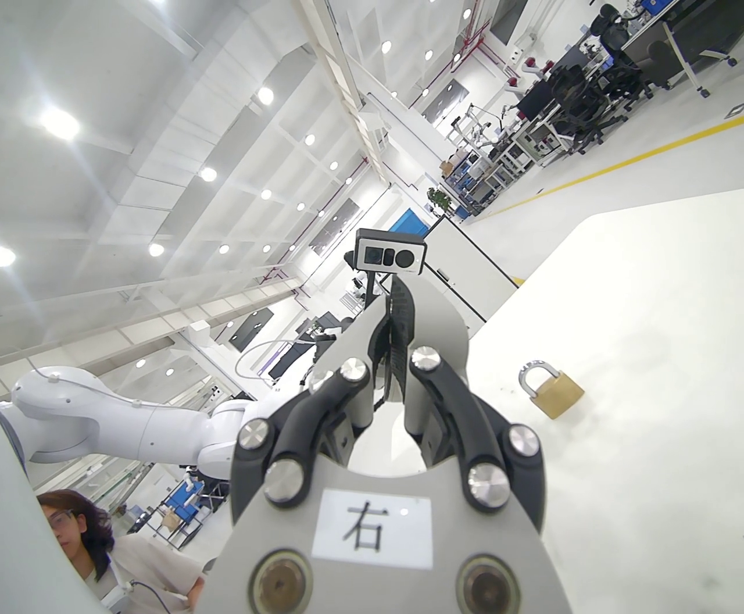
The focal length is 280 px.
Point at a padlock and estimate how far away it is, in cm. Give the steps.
Position in the image: (559, 393)
Opposite edges: (533, 403), (561, 371)
Span in pixels = √((561 - 533)² + (403 - 371)²) = 43 px
Real span ≈ 4.2 cm
Depth = focal length × real span / span in pixels = 280 × 4.2 / 43 = 27.3 cm
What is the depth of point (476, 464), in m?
0.061
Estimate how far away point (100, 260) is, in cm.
328.9
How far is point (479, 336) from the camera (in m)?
0.571
